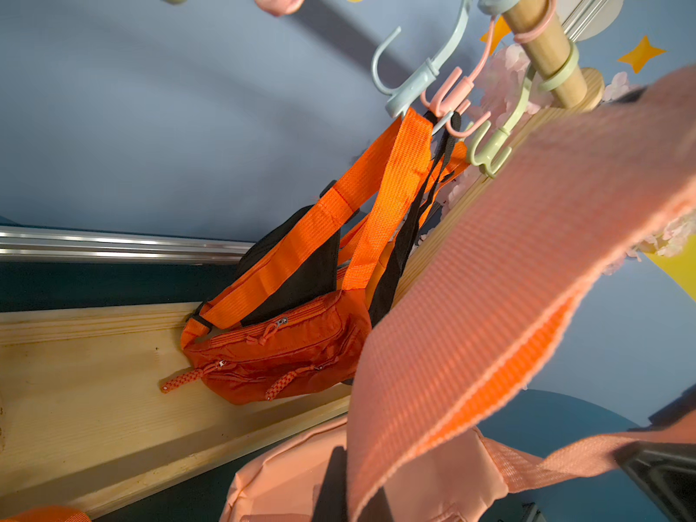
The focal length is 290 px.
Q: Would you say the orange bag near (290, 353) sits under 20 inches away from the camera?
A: Yes
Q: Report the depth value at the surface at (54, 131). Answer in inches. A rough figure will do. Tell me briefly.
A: The surface at (54, 131) has a depth from the camera of 14 inches.
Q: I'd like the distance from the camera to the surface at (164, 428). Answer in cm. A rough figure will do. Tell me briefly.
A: Along the camera's viewing axis, the surface at (164, 428) is 38 centimetres out.
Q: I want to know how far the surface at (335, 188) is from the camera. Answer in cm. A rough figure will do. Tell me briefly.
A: The z-distance from the camera to the surface at (335, 188) is 33 centimetres.
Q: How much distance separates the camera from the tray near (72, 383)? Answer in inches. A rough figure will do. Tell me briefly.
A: In this image, the depth of the tray near (72, 383) is roughly 14 inches.
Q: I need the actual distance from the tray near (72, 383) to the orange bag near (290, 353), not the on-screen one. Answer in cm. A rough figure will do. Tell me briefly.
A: The straight-line distance between the tray near (72, 383) and the orange bag near (290, 353) is 27 centimetres.
